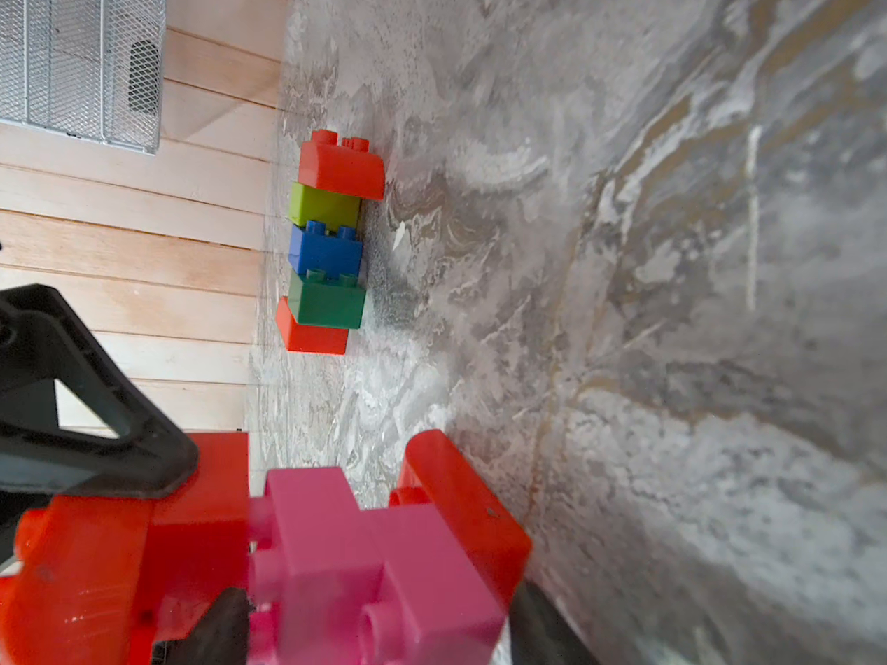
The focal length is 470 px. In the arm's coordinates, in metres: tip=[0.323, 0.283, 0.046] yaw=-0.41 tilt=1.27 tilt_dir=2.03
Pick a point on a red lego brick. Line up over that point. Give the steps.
Red lego brick: pixel (338, 169)
Going straight down, the gripper lands at: (387, 613)
Offset right in the image: about -0.090 m
Offset up in the image: about 0.144 m
Image right, in the arm's axes = (cos(yaw), sin(yaw)) = (cos(-0.41), sin(-0.41)) = (0.917, -0.399)
Image up, in the arm's axes = (-sin(yaw), cos(yaw)) = (0.399, 0.917)
Move = offset right * image right + offset up * image up = -0.090 * (0.917, -0.399) + 0.144 * (0.399, 0.917) = (-0.025, 0.168) m
New position = tip + move = (0.323, 0.283) + (-0.025, 0.168) = (0.298, 0.451) m
Length of the move = sqrt((-0.025)^2 + 0.168^2) = 0.170 m
Lined up to begin with (within 0.02 m)? 0.170 >= 0.02, so no
